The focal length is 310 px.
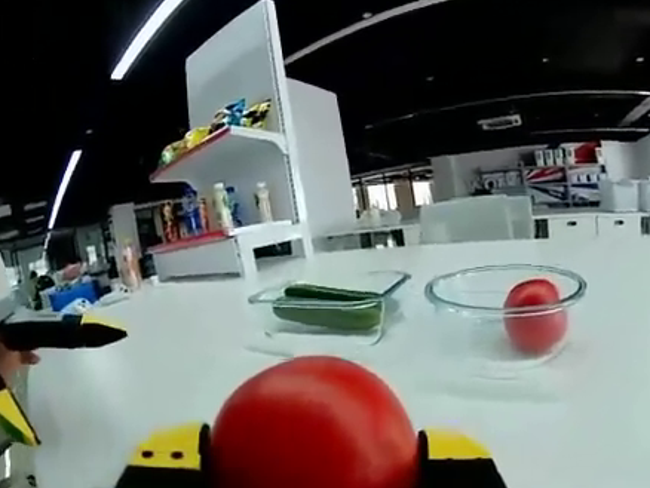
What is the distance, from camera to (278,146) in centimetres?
126.4

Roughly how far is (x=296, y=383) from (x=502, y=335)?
301 mm

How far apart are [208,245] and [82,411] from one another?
0.929 m

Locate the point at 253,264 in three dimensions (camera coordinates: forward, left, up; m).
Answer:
(1.081, 0.252, -0.071)

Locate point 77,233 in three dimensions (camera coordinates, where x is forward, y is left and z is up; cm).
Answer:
(553.8, 562.6, 41.5)

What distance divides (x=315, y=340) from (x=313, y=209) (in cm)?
288.0

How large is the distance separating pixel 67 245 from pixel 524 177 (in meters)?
10.460

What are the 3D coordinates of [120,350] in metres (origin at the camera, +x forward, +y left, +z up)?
(0.434, 0.354, -0.176)

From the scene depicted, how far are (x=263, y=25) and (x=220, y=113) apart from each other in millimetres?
577

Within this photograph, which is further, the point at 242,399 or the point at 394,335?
the point at 394,335

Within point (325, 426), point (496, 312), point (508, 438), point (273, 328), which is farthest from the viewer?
point (273, 328)

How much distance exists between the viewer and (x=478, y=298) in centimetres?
33.0

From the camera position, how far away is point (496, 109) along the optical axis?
508.1 centimetres

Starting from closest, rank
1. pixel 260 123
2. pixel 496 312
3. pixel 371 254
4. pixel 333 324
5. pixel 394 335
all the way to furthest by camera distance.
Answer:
pixel 496 312, pixel 394 335, pixel 333 324, pixel 371 254, pixel 260 123

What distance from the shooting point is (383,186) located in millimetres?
6381

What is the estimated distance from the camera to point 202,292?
88.0 cm

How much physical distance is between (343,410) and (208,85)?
1.845 metres

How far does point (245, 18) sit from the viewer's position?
1297 mm

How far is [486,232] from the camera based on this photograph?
104.5cm

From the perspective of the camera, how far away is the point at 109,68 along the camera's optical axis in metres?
2.221

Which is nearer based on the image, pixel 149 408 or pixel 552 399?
pixel 552 399

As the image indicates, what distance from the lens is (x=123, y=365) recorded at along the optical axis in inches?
14.39

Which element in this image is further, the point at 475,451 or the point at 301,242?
the point at 301,242
